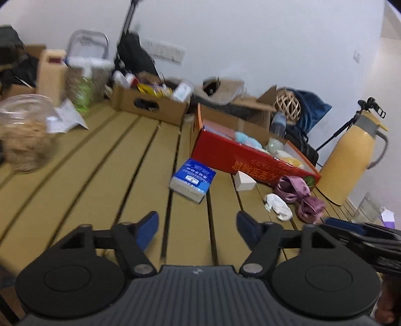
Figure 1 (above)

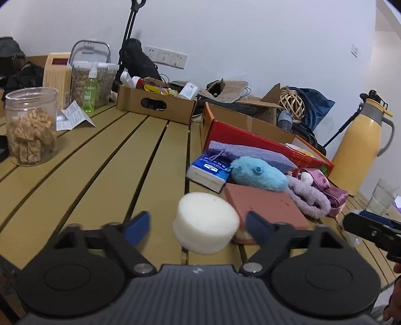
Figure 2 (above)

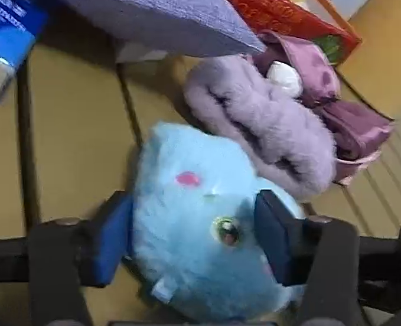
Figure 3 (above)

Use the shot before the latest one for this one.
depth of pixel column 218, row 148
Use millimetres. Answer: 277
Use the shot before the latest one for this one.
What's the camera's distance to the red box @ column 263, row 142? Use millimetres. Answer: 342
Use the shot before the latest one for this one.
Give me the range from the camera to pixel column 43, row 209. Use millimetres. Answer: 134
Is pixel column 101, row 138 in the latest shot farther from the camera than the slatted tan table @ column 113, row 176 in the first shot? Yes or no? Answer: no
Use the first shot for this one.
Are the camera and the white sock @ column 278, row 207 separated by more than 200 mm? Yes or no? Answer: yes
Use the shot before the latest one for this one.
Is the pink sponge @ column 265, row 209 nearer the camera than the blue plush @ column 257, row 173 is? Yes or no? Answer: yes
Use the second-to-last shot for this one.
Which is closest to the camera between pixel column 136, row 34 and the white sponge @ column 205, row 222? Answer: white sponge @ column 205, row 222
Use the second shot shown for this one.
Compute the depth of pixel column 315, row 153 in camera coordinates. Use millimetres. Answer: 452
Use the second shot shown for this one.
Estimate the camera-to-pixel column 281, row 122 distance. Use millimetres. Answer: 749
